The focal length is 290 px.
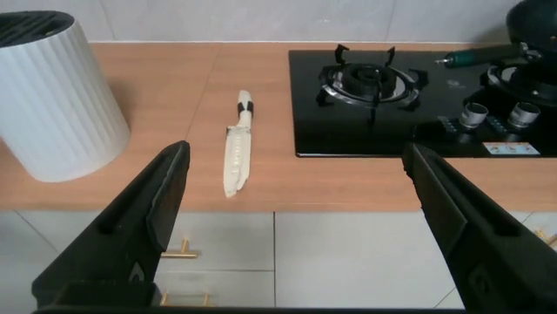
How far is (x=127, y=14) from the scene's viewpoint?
720 millimetres

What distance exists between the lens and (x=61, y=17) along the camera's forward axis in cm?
39.9

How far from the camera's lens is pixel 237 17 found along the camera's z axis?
0.723m

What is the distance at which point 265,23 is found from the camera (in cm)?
73.4

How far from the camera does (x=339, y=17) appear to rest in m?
0.719

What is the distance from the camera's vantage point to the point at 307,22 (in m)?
0.729

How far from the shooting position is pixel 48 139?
39.6cm

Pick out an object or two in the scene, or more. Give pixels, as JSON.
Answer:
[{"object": "small pale label", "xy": [506, 150]}, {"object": "black hob", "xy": [348, 130]}, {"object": "knobs", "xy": [474, 113]}]

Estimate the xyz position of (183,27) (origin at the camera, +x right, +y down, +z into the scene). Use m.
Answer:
(-0.248, -0.333, 0.741)

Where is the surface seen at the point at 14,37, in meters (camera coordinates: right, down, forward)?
(-0.322, -0.144, 0.345)

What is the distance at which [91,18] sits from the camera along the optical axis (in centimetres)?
73.1
